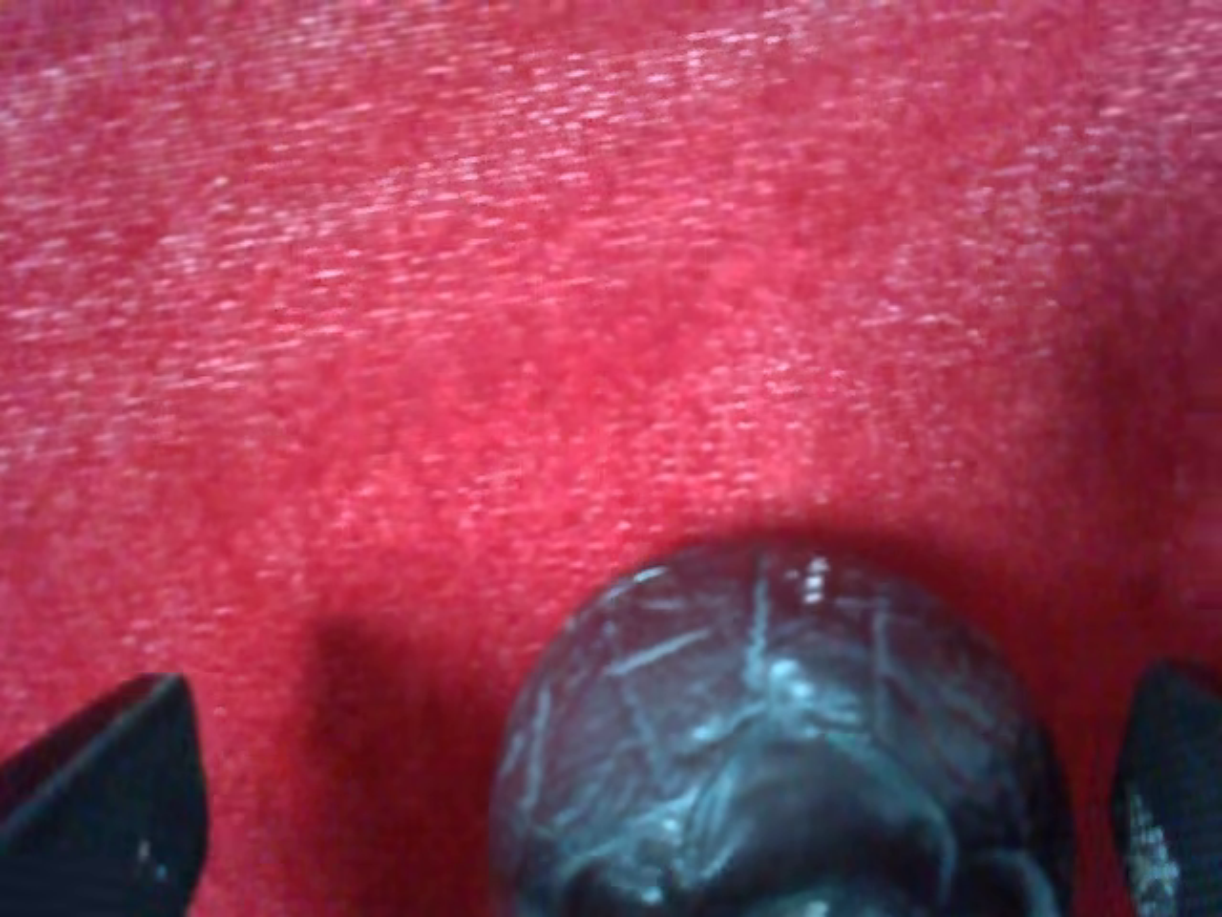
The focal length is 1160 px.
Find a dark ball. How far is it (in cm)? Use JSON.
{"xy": [764, 734], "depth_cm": 10.5}
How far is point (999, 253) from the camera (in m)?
0.143
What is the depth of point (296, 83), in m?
0.137
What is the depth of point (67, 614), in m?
0.149
